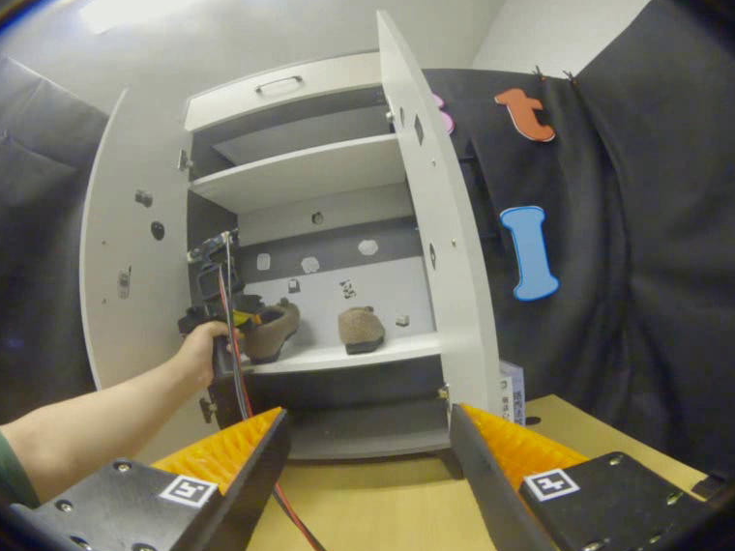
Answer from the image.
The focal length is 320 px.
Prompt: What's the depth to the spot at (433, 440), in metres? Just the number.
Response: 0.531

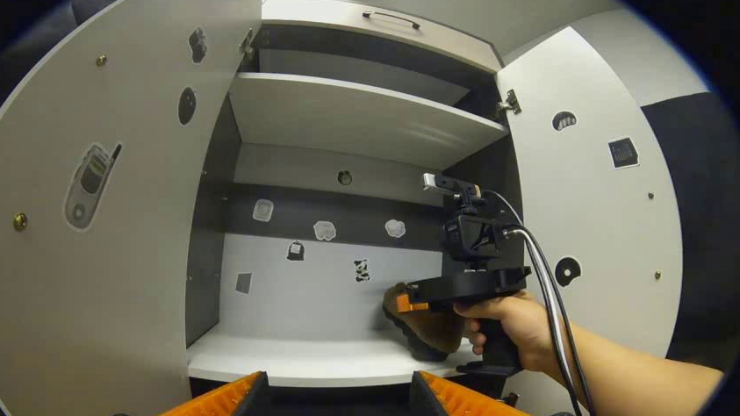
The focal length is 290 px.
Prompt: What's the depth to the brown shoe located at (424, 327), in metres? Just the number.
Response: 0.323

